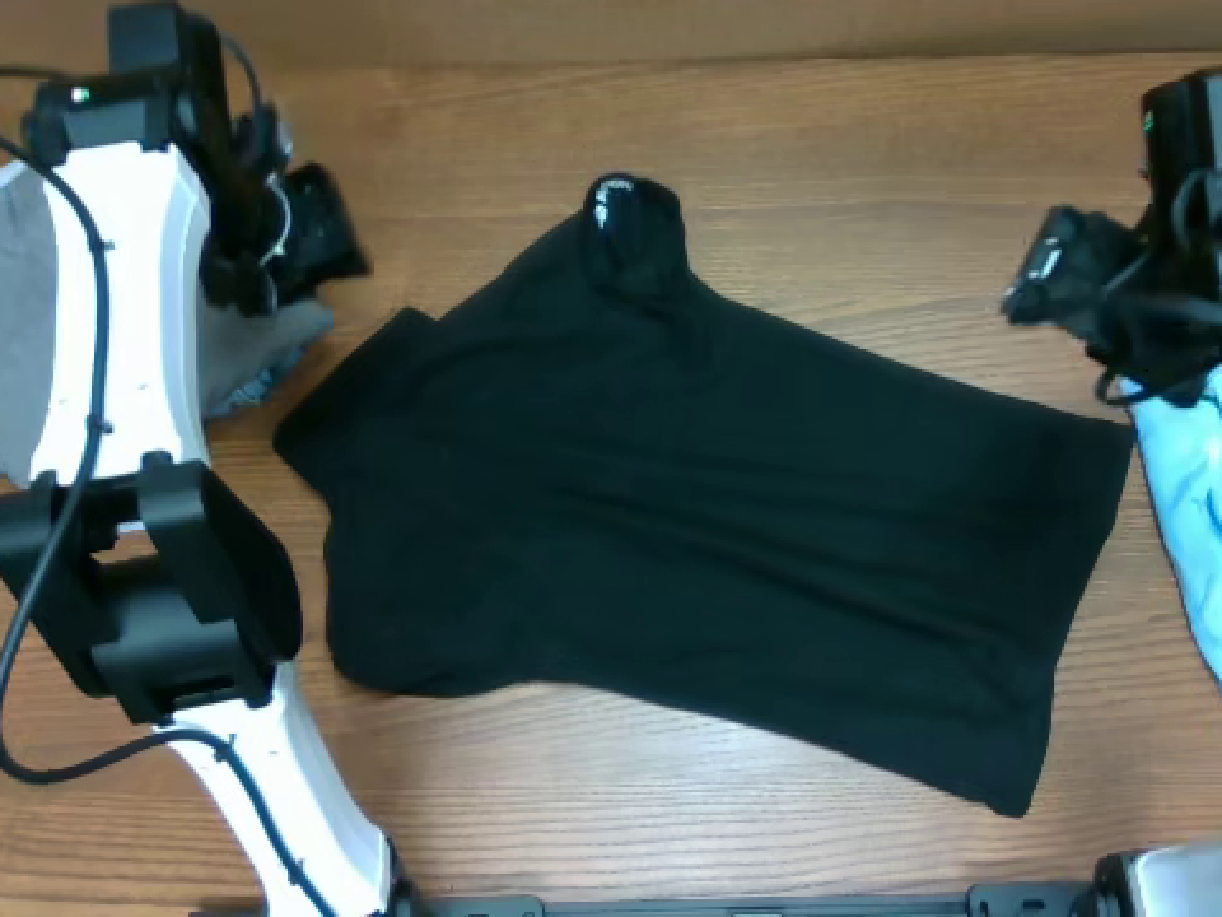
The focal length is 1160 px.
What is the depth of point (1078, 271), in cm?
63.2
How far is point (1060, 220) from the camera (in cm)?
65.1
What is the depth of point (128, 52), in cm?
63.8
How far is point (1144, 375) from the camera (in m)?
0.645
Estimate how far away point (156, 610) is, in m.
0.518
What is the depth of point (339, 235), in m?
0.737
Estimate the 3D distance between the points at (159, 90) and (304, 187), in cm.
17.6
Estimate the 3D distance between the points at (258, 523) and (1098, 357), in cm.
44.9
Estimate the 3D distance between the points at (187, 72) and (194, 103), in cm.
2.6
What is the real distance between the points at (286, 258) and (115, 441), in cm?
27.2
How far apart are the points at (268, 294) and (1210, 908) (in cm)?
65.4
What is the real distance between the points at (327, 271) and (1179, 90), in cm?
51.8
